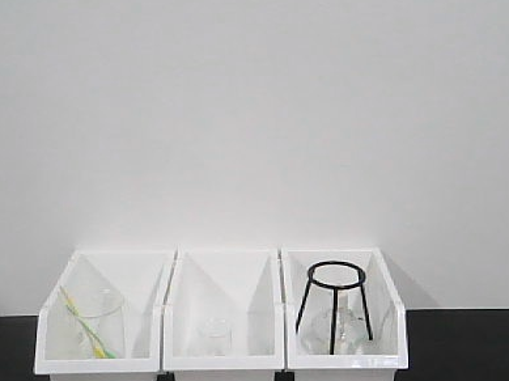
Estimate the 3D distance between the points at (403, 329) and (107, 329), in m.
0.443
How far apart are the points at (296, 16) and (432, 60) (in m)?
0.200
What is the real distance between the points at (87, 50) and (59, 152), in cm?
15.0
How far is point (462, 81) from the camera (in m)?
0.909
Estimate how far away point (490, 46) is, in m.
0.890
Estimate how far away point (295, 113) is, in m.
0.917
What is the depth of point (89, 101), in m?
0.905
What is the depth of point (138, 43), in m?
0.873
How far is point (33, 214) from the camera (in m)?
0.969
